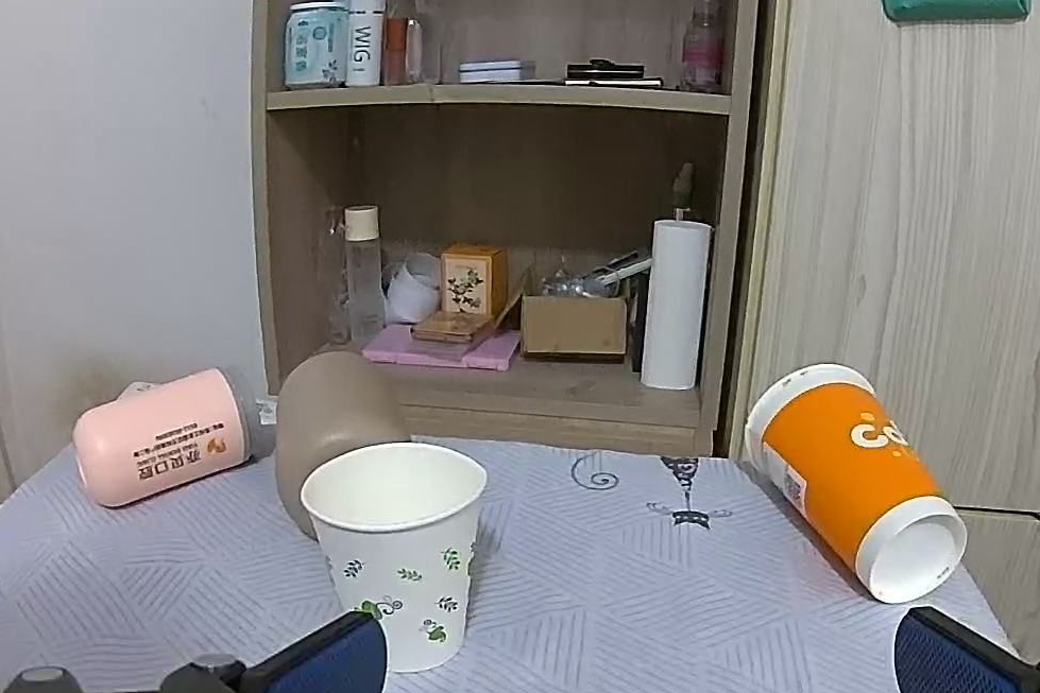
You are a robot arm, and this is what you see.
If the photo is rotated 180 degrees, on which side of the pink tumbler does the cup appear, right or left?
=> Left
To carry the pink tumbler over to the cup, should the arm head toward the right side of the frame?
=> Yes
